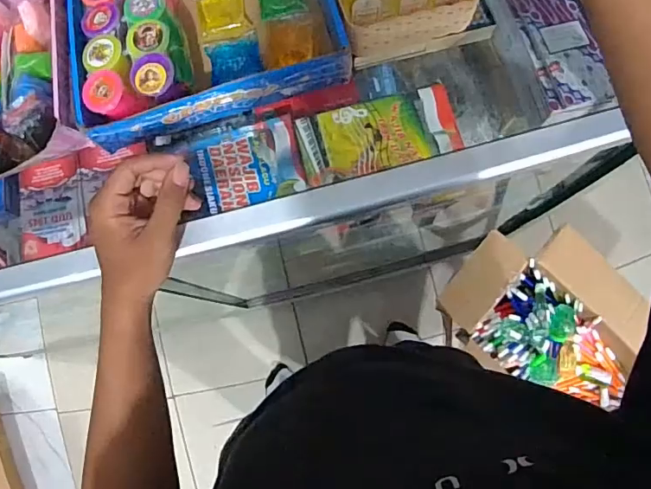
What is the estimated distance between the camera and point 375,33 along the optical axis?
1.459 feet

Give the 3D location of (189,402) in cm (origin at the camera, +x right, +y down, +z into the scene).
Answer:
(-38.3, 46.8, 147.3)

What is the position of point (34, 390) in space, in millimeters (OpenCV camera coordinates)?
(-908, 492, 1474)

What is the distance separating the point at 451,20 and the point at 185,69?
24.9 cm

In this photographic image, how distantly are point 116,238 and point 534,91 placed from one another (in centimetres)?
54.6

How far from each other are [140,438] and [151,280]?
0.462 ft

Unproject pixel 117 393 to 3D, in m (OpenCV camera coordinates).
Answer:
(-0.172, 0.130, 0.414)

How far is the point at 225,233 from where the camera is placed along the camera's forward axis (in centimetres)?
47.1

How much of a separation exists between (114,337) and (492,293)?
0.675 metres

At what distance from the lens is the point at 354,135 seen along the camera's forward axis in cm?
65.9

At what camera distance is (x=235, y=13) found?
487 mm

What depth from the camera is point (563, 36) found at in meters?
0.609

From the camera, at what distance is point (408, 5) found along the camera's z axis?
44.5 centimetres

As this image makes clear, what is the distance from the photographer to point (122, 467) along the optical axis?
40.6cm

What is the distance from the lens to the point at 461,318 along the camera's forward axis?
0.890 metres

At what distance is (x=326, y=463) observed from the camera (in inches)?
23.46
